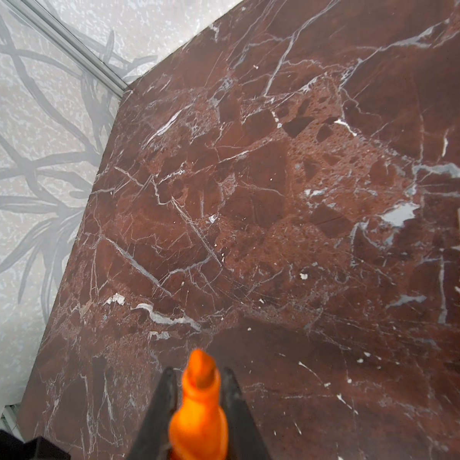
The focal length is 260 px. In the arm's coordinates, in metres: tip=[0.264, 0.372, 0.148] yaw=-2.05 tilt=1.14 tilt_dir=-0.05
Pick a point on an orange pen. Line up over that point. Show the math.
Orange pen: pixel (197, 428)
Going straight down, the gripper lands at: (321, 380)
Error right in the picture ≈ 0.020 m, after correcting for the viewing angle (in raw pixels, the point is left of the landing spot)
Error up in the picture ≈ -0.011 m
Picture right, in the arm's axes = (cos(yaw), sin(yaw)) = (cos(-2.05), sin(-2.05)) = (-0.461, -0.887)
Picture up, in the arm's axes = (-sin(yaw), cos(yaw)) = (0.887, -0.461)
Move = error right * picture right + error up * picture up = 0.020 * (-0.461, -0.887) + (-0.011) * (0.887, -0.461) = (-0.019, -0.013) m
Goal = tip + move = (0.264, 0.372) + (-0.019, -0.013) = (0.245, 0.359) m
Length of the move = sqrt((-0.019)^2 + (-0.013)^2) = 0.023 m
Lined up to begin with (within 0.02 m)? 0.023 >= 0.02, so no
